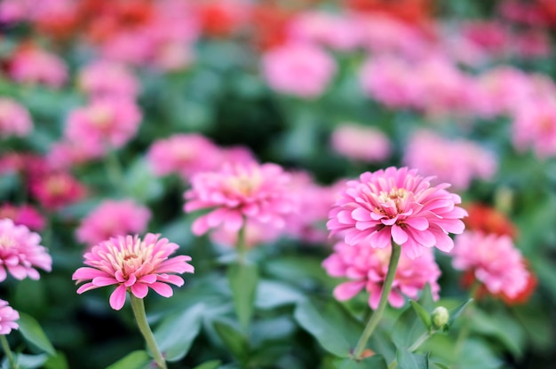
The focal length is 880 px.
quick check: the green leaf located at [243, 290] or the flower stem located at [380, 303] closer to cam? The flower stem.
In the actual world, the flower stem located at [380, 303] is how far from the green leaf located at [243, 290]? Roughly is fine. ~4 in.
